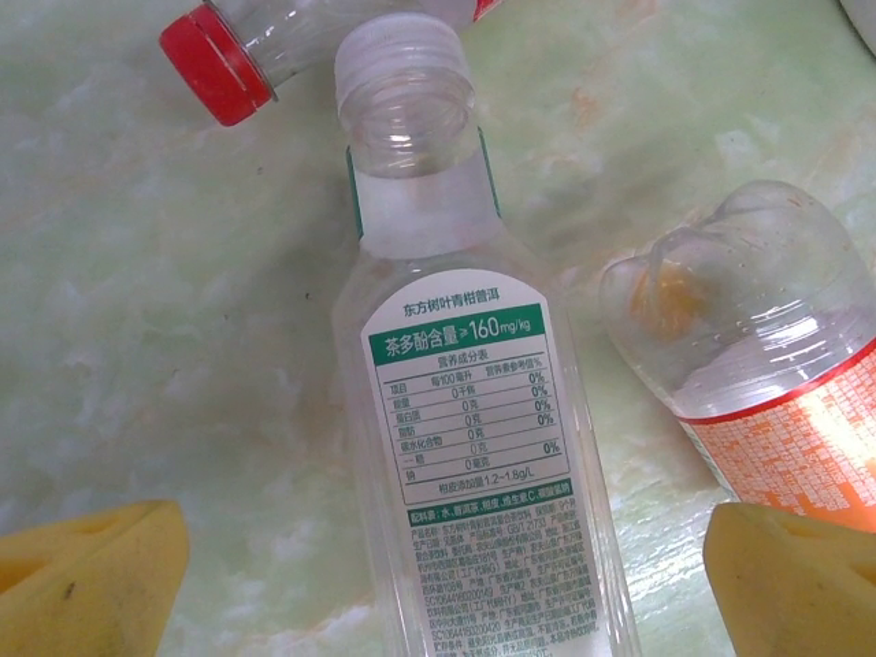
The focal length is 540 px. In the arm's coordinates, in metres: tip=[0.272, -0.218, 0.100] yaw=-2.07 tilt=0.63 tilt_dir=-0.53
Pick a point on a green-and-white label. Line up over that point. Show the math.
Green-and-white label: pixel (459, 411)
Going straight down, the gripper lands at: (442, 476)
Error right in the image ~ 0.004 m
Error up in the image ~ 0.014 m
Image right, in the arm's axes = (cos(yaw), sin(yaw)) = (cos(-2.07), sin(-2.07)) = (-0.479, -0.878)
Image up, in the arm's axes = (-sin(yaw), cos(yaw)) = (0.878, -0.479)
Move = error right * image right + error up * image up = 0.004 * (-0.479, -0.878) + 0.014 * (0.878, -0.479) = (0.010, -0.010) m
Target = tip + move = (0.272, -0.218) + (0.010, -0.010) = (0.282, -0.228) m
Distance to move = sqrt(0.010**2 + (-0.010)**2) = 0.014 m
Lined up before the move (within 0.02 m)? 0.014 < 0.02, so yes
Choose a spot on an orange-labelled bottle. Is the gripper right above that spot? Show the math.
Orange-labelled bottle: pixel (774, 377)
Going straight down, the gripper lands at: (442, 476)
Error right in the image ~ 0.081 m
Error up in the image ~ 0.023 m
Image right, in the arm's axes = (cos(yaw), sin(yaw)) = (cos(-2.07), sin(-2.07)) = (-0.479, -0.878)
Image up, in the arm's axes = (-sin(yaw), cos(yaw)) = (0.878, -0.479)
Move = error right * image right + error up * image up = 0.081 * (-0.479, -0.878) + 0.023 * (0.878, -0.479) = (-0.019, -0.082) m
Target = tip + move = (0.272, -0.218) + (-0.019, -0.082) = (0.253, -0.300) m
Distance to move = sqrt((-0.019)**2 + (-0.082)**2) = 0.084 m
Lined up (within 0.02 m)? 0.084 >= 0.02, so no
